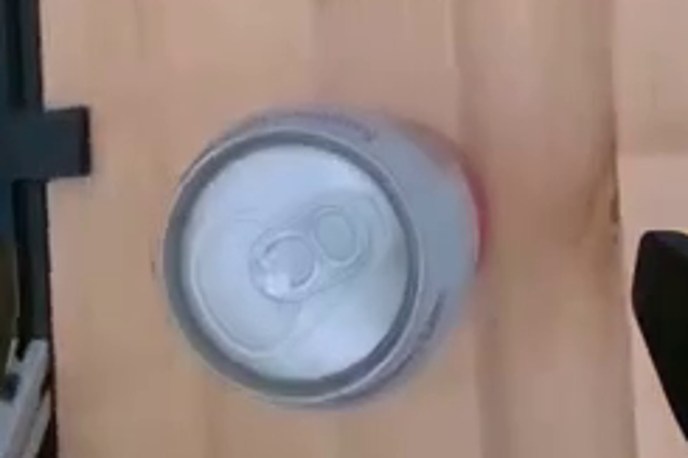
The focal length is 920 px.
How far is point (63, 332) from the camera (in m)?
0.32
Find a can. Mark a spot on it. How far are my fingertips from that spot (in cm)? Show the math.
Where the fingertips would meet: pixel (339, 266), depth ≈ 10.9 cm
Can: pixel (324, 240), depth ≈ 16.9 cm
Forward = object depth - fingertip depth = 16.9 - 10.9 = 6.0 cm
Right of the fingertips ≈ 0.3 cm
Down from the fingertips ≈ 0.5 cm
Total distance = √(forward² + right² + down²) = √(6.0² + 0.3² + 0.5²) = 6.0 cm
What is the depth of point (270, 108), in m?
0.30
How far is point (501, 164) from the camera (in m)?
0.28
